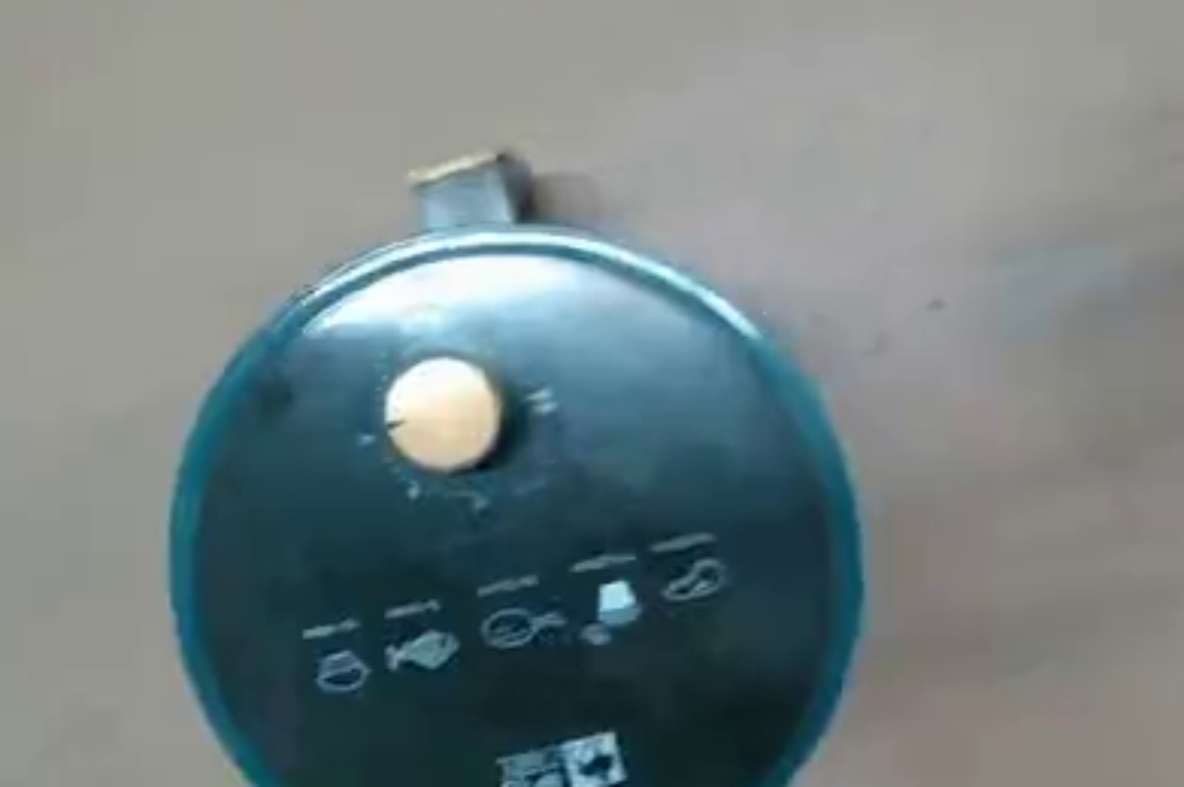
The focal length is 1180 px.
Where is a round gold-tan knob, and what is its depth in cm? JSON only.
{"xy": [446, 407], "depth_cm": 32.5}
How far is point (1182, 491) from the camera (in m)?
0.608
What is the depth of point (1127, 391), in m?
0.602
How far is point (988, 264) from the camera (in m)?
0.594
